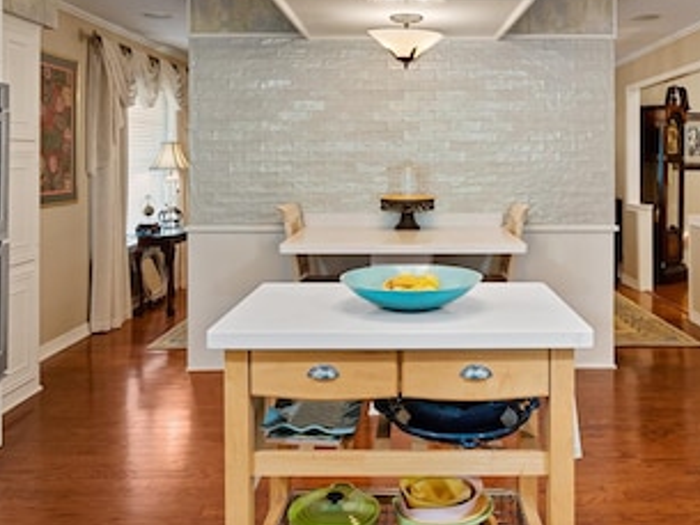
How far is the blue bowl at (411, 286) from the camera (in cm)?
197.9
